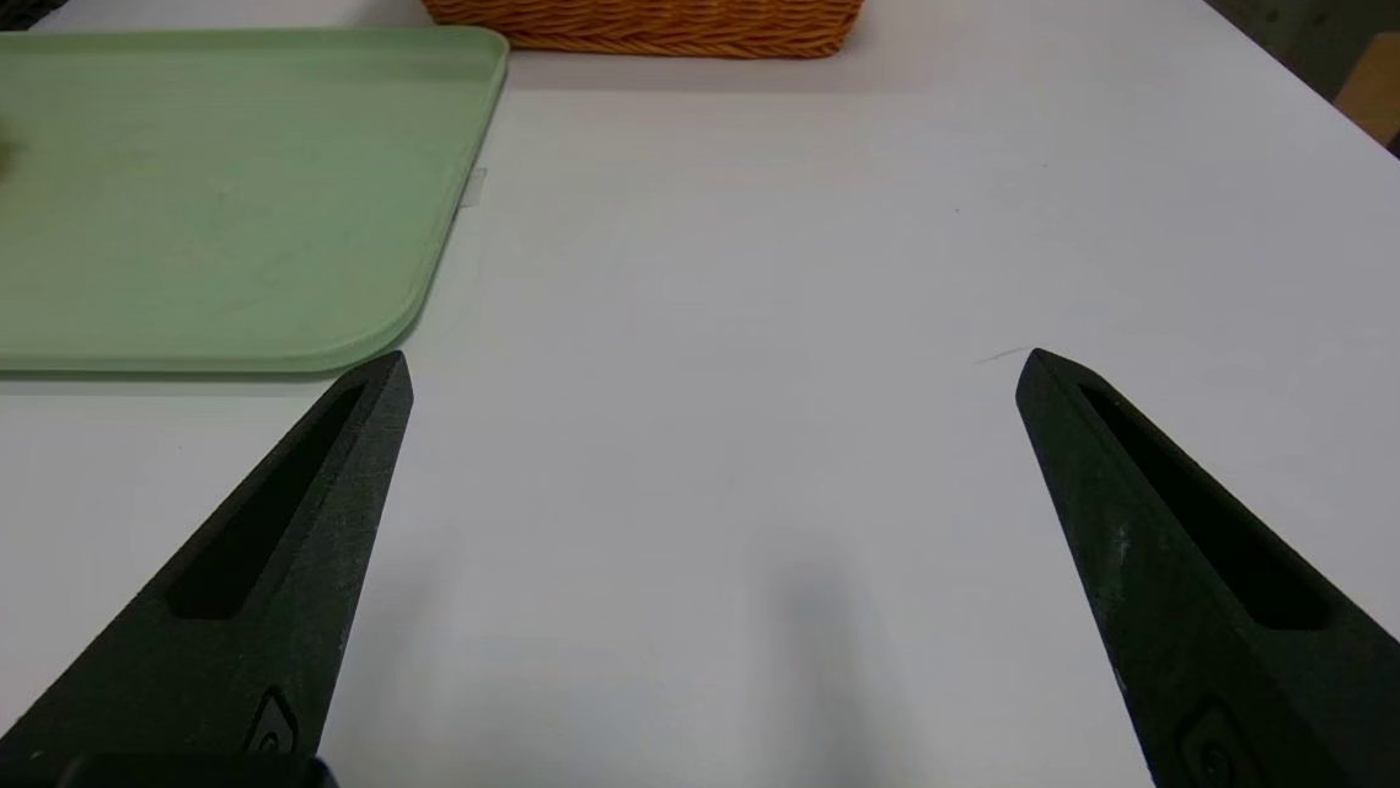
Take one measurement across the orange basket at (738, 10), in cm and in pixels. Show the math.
Actual size ~ 22.6 cm
Edges: (428, 10), (858, 10)
Size in pixels = 858 - 428 = 430 px
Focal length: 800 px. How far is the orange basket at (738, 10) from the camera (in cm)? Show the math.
Depth = focal length * actual size / size in pixels = 800 * 22.6 / 430 = 42.0 cm
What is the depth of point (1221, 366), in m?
0.258
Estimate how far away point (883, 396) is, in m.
0.253
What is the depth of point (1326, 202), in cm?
32.1
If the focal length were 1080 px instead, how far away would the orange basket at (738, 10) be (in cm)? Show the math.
Depth = focal length * actual size / size in pixels = 1080 * 22.6 / 430 = 56.8 cm
